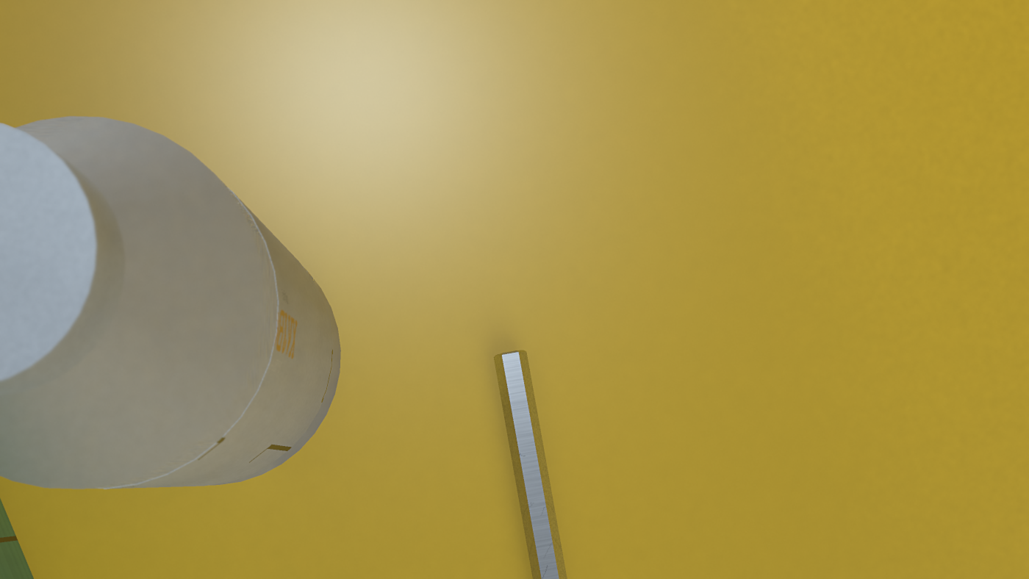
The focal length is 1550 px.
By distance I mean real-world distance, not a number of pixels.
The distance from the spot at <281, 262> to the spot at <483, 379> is 8.2 centimeters.
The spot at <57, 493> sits 31.5 centimeters from the camera.
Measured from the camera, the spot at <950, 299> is 32.1 centimeters away.
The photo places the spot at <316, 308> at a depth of 28.1 centimeters.
